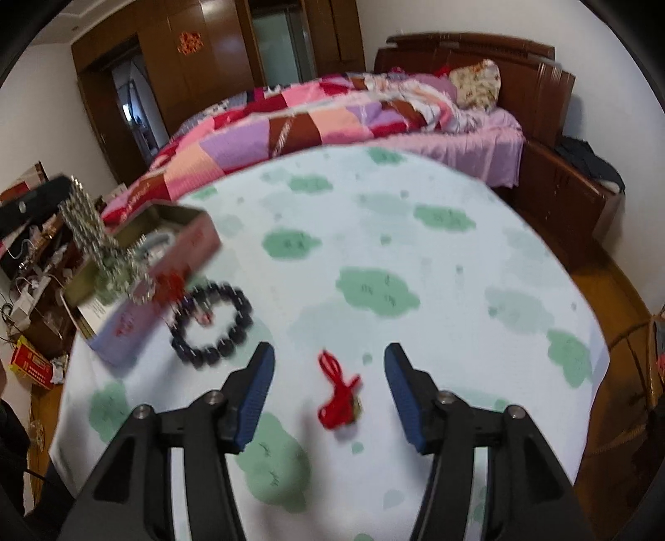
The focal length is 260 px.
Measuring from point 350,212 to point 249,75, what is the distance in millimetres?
3235

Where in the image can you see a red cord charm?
(339, 395)

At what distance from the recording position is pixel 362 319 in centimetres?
19.2

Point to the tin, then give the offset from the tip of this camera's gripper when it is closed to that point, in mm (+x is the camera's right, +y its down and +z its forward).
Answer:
[175, 258], offset (-158, -63, 104)

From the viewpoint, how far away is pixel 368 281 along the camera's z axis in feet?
0.705

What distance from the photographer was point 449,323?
17.4 cm

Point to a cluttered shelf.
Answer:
(29, 266)

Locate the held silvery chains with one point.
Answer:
[94,237]

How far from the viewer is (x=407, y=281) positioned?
20.6 cm

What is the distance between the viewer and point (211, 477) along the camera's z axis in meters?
0.044

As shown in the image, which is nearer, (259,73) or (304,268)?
(304,268)

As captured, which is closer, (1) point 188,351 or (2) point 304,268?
(1) point 188,351

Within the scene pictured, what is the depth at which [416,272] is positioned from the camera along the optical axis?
8.29 inches

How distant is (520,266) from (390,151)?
0.891 feet

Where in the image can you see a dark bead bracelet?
(212,325)

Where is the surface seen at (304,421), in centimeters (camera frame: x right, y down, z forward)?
(-1.3, 8.9, 14.7)

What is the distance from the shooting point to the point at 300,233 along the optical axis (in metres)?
0.272

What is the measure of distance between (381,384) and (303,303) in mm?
93

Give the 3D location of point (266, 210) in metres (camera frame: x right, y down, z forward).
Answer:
(-0.075, -0.094, 0.315)

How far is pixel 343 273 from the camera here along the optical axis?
8.86 inches

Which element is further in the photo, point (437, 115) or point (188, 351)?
point (437, 115)

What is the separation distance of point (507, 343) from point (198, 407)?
193mm
